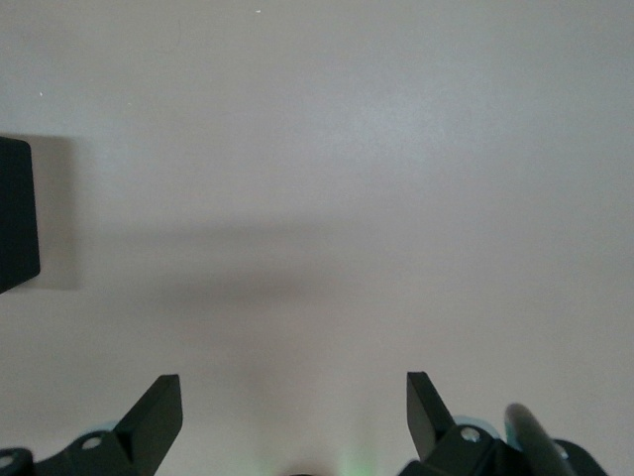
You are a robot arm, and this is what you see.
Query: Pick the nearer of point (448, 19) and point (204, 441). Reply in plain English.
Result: Point (448, 19) is nearer the lens.
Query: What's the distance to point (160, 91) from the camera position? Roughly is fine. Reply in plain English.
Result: I'd estimate 0.58 m.
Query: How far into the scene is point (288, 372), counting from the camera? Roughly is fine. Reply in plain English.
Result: The depth is 0.66 m.
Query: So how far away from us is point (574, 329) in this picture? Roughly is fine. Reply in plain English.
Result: It's roughly 0.63 m from the lens.
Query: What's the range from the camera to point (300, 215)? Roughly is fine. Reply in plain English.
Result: I'd say 0.61 m.
